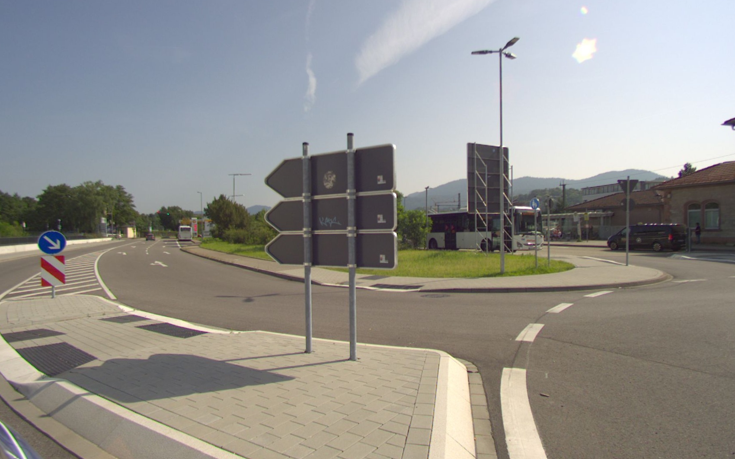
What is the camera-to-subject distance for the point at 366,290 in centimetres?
1418

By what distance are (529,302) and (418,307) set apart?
9.26 ft

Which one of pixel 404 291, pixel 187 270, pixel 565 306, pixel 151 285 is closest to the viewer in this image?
pixel 565 306

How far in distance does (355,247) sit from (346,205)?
0.48m

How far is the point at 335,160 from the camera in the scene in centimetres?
507

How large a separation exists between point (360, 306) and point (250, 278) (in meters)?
10.3

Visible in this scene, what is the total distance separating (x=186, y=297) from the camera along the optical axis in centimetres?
1277

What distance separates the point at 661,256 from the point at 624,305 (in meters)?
22.0

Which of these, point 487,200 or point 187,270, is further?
point 187,270

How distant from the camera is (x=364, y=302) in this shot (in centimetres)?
1141

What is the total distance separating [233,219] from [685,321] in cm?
5439

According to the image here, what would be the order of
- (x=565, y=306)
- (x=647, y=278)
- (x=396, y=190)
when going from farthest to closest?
(x=647, y=278), (x=565, y=306), (x=396, y=190)

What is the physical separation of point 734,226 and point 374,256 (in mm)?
37730

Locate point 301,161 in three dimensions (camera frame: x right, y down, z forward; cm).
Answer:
(-82, -82, 534)

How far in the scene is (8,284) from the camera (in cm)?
1694

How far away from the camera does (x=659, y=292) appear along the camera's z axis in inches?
486

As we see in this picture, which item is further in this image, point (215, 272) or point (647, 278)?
point (215, 272)

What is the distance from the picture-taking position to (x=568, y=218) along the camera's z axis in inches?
1960

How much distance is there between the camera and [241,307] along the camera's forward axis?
1081 cm

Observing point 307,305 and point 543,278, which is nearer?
point 307,305

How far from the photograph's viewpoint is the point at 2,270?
23342mm

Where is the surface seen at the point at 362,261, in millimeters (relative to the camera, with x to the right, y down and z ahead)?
(-54, 354, 4869)

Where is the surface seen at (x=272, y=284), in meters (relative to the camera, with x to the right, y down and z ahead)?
(-3.81, 2.13, 17.16)
